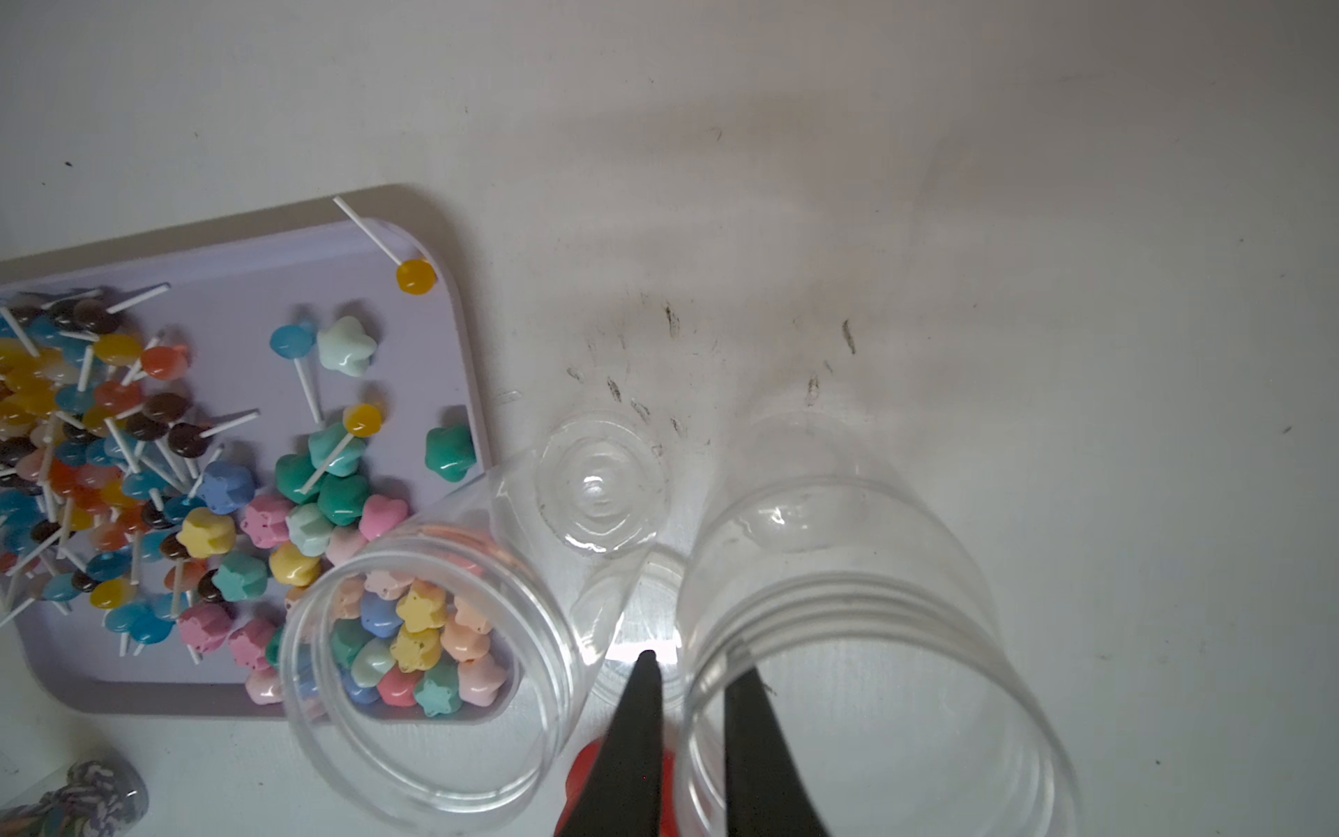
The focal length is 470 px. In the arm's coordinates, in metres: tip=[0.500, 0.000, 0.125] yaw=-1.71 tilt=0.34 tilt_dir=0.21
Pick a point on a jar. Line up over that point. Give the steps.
Jar: pixel (532, 542)
Spot straight below the gripper: (685, 667)
Gap right in the image ≈ -0.086 m
Gap up in the image ≈ -0.027 m (as if seen from straight overhead; perspective puts the point's pixel above the landing spot)
Image right, in the arm's axes = (cos(yaw), sin(yaw)) = (cos(-1.71), sin(-1.71)) = (-0.139, -0.990)
Image up, in the arm's axes = (-sin(yaw), cos(yaw)) = (0.990, -0.139)
Move = gap right × image right + gap up × image up = -0.086 × (-0.139, -0.990) + (-0.027) × (0.990, -0.139) = (-0.015, 0.089) m
Goal = tip + move = (0.500, 0.000) + (-0.015, 0.089) = (0.485, 0.089) m
Length of the move = √((-0.015)² + 0.089²) = 0.090 m
Lined up before moving (within 0.02 m)? 0.090 ≥ 0.02, so no
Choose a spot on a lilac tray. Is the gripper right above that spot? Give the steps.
Lilac tray: pixel (244, 286)
Spot straight below the gripper: (685, 667)
Gap right in the image ≈ -0.221 m
Gap up in the image ≈ 0.083 m
Image right, in the arm's axes = (cos(yaw), sin(yaw)) = (cos(-1.71), sin(-1.71)) = (-0.139, -0.990)
Image up, in the arm's axes = (-sin(yaw), cos(yaw)) = (0.990, -0.139)
Move = gap right × image right + gap up × image up = -0.221 × (-0.139, -0.990) + 0.083 × (0.990, -0.139) = (0.113, 0.207) m
Goal = tip + move = (0.500, 0.000) + (0.113, 0.207) = (0.613, 0.207) m
Length of the move = √(0.113² + 0.207²) = 0.236 m
Lined up (within 0.02 m)? 0.236 ≥ 0.02, so no
